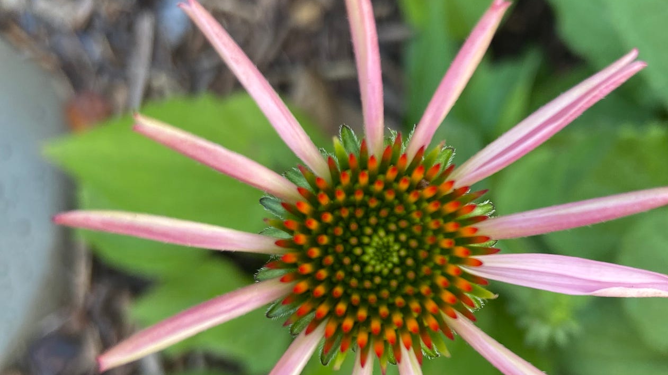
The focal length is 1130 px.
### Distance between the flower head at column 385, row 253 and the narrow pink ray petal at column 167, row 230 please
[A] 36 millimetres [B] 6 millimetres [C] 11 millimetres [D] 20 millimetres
A

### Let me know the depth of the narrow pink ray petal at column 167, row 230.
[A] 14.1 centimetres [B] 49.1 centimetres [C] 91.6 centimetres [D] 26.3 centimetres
A

